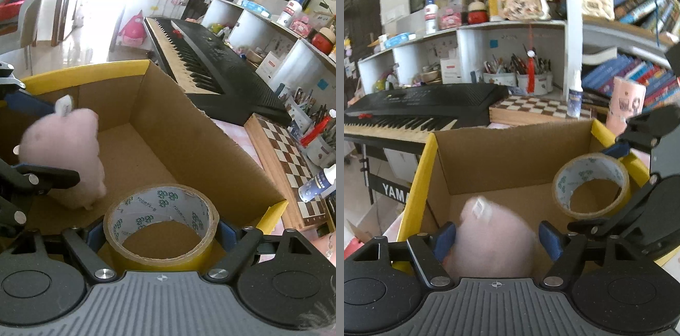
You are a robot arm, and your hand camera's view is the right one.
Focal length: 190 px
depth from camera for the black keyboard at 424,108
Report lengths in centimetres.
Roughly 56.9 cm.
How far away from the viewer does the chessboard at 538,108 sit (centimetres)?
Roughly 48.9 cm.
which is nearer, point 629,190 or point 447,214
Point 629,190 is closest.
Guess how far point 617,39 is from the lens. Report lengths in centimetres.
Maybe 53.3 cm.
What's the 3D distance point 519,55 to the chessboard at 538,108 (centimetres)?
Estimated: 43.5 cm.
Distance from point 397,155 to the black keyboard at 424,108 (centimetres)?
It comes to 73.0 cm.
